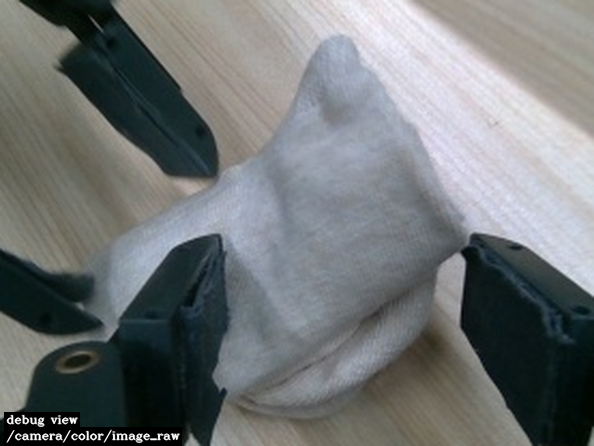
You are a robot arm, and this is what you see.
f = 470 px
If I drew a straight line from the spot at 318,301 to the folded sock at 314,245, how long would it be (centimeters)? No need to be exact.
About 1 centimetre.
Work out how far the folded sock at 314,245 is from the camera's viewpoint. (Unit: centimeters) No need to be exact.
About 9 centimetres.
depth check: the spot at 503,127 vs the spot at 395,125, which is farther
The spot at 503,127.
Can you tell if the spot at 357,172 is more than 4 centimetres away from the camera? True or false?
True.
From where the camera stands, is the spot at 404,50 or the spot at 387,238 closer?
The spot at 387,238.
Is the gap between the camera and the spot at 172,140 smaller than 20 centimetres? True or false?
True.
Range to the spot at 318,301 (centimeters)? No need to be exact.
About 9 centimetres.
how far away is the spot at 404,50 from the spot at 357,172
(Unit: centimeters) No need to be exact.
About 8 centimetres.
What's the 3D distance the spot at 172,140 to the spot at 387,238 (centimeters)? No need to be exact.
About 6 centimetres.
